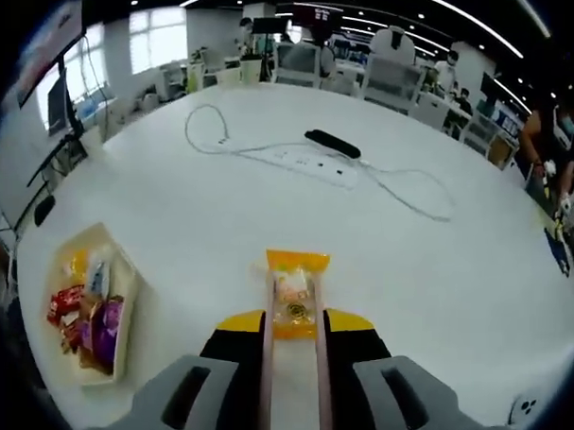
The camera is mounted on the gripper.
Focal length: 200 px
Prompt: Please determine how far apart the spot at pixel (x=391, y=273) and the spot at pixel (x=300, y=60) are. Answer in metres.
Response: I get 1.848 m.

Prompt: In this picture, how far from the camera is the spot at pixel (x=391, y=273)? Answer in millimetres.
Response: Roughly 190 mm from the viewpoint.

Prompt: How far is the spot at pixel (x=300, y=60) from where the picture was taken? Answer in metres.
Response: The spot at pixel (x=300, y=60) sits about 1.372 m away.

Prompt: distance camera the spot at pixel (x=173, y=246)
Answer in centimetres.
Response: Around 20.1 cm.

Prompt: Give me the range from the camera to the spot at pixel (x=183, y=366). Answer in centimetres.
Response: Around 4.7 cm.

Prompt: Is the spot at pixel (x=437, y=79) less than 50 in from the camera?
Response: No

